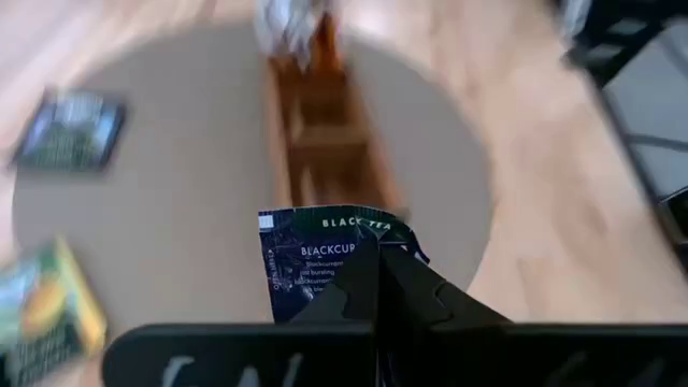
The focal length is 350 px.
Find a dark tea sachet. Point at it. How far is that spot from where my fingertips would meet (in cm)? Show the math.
Where the fingertips would meet: pixel (379, 257), depth ≈ 11.0 cm
Dark tea sachet: pixel (312, 235), depth ≈ 11.4 cm
Forward = object depth − fingertip depth = 11.4 − 11.0 = 0.4 cm
Right of the fingertips ≈ -2.1 cm
Down from the fingertips ≈ -0.6 cm
Straight-line distance = √(forward² + right² + down²) = √(0.4² + (-2.1)² + (-0.6)²) = 2.2 cm
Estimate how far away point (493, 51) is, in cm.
43.2
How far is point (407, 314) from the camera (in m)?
0.069
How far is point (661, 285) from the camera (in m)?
0.280
